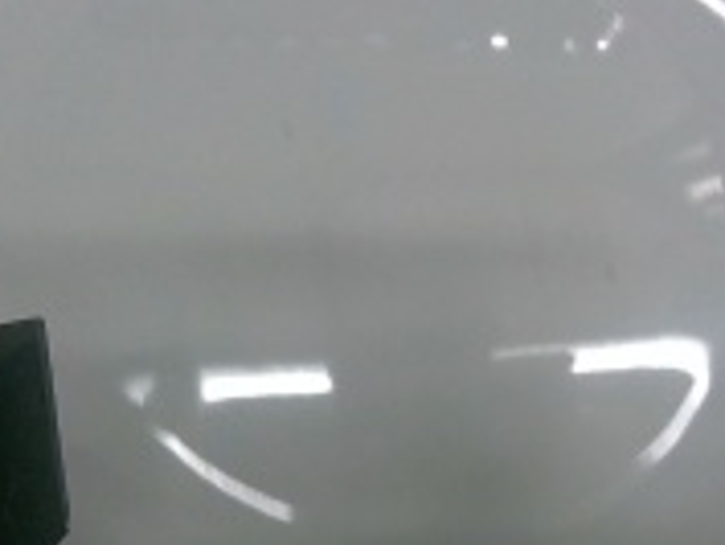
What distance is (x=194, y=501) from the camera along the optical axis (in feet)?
0.432

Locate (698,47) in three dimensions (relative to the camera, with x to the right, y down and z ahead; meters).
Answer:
(0.071, -0.048, 0.187)

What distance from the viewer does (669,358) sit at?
0.155 meters

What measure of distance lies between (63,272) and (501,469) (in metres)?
0.078

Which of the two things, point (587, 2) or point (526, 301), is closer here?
point (526, 301)

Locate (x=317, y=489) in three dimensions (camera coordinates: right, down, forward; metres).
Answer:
(-0.007, 0.034, 0.136)

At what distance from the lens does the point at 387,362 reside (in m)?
0.148

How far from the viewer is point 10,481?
0.247 feet

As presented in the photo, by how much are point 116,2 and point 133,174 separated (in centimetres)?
3.9

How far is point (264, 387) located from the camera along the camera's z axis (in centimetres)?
14.3

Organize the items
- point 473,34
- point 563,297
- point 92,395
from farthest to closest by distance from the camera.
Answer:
point 473,34, point 563,297, point 92,395

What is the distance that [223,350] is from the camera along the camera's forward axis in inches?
5.73

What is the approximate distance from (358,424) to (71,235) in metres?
0.057

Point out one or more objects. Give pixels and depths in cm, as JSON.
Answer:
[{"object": "white plate", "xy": [342, 247], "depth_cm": 15.8}]

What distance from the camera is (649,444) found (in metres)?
0.146

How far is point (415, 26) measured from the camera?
0.606 feet

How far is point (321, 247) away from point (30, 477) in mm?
85

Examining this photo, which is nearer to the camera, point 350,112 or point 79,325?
point 79,325
